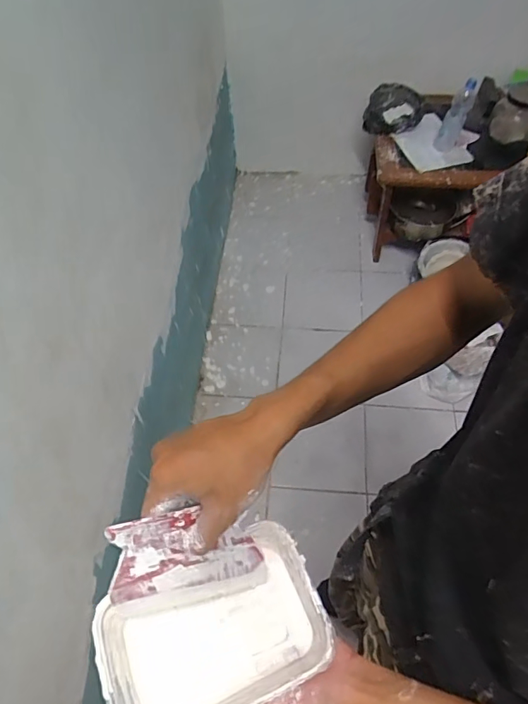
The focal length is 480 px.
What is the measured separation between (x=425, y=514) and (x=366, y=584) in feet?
1.080

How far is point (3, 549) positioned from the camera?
1.935ft

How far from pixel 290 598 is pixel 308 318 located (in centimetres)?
138.0

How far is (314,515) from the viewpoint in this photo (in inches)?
54.97

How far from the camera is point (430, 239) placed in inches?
70.36

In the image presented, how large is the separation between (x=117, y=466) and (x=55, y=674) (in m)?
0.349

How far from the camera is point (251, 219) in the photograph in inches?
81.26

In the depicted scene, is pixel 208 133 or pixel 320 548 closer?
pixel 320 548

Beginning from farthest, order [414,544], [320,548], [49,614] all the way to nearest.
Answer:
1. [320,548]
2. [49,614]
3. [414,544]

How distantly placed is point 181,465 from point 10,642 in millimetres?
483

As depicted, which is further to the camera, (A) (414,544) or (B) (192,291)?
(B) (192,291)

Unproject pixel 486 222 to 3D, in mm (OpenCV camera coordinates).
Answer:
(156, -91, 337)

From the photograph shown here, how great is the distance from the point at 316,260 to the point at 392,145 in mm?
500

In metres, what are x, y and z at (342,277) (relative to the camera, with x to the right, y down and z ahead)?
(0.311, -0.298, 1.905)

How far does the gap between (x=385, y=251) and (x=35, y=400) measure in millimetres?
1558

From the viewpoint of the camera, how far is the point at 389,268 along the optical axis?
1.899 metres

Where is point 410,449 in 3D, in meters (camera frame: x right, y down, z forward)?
(0.447, 0.297, 1.458)

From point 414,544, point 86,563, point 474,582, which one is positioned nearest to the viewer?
point 474,582

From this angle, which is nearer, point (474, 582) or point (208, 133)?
point (474, 582)

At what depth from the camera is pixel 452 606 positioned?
1.376ft

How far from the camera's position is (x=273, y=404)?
363 millimetres

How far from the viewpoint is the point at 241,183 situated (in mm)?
2218

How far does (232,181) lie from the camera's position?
2223 millimetres
